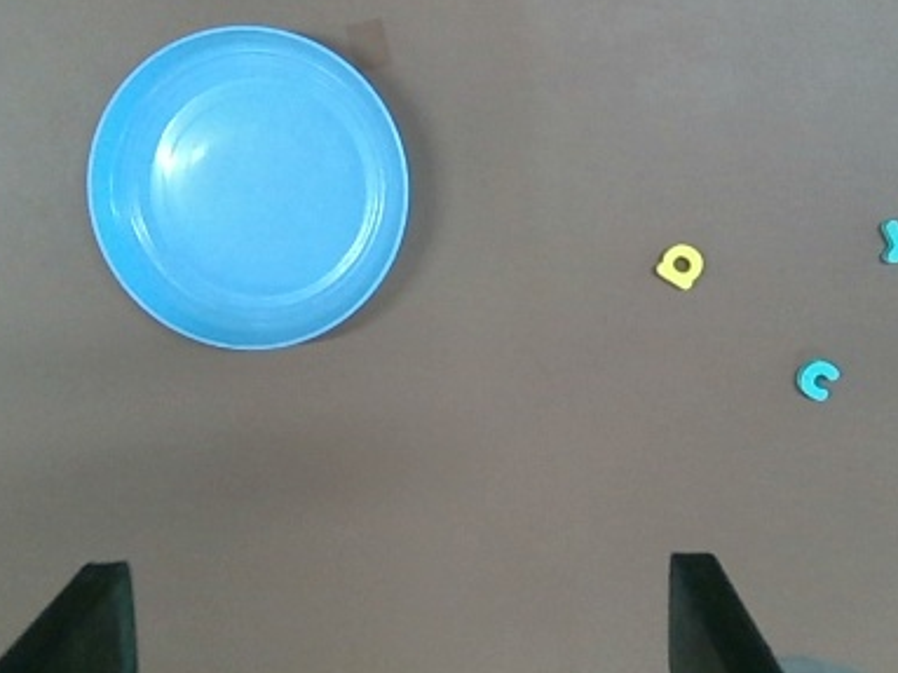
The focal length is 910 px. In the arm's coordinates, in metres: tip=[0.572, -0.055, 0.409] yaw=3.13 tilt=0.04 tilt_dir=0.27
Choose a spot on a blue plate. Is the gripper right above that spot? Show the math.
Blue plate: pixel (247, 167)
Where the gripper would land: (472, 268)
Error right in the image ~ -0.141 m
Error up in the image ~ 0.066 m
Image right, in the arm's axes = (cos(yaw), sin(yaw)) = (cos(3.13), sin(3.13)) = (-1.000, 0.012)
Image up, in the arm's axes = (-sin(yaw), cos(yaw)) = (-0.012, -1.000)
Move = error right * image right + error up * image up = -0.141 * (-1.000, 0.012) + 0.066 * (-0.012, -1.000) = (0.140, -0.068) m
New position = tip + move = (0.572, -0.055) + (0.140, -0.068) = (0.712, -0.123) m
Distance to move = sqrt(0.140**2 + (-0.068)**2) = 0.156 m
Lined up (within 0.02 m)? 0.156 >= 0.02, so no
